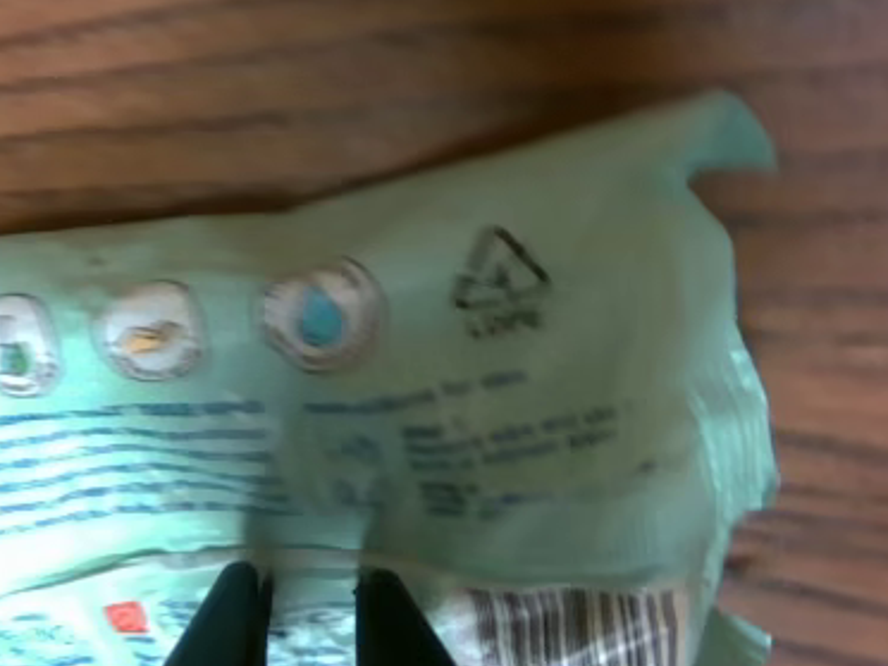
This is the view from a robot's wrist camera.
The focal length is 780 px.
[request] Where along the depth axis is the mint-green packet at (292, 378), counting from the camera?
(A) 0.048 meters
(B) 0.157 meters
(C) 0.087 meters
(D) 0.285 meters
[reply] C
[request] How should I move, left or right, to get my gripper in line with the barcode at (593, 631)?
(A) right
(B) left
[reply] A
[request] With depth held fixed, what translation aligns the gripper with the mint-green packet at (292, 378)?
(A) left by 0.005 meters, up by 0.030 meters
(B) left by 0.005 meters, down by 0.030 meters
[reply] A
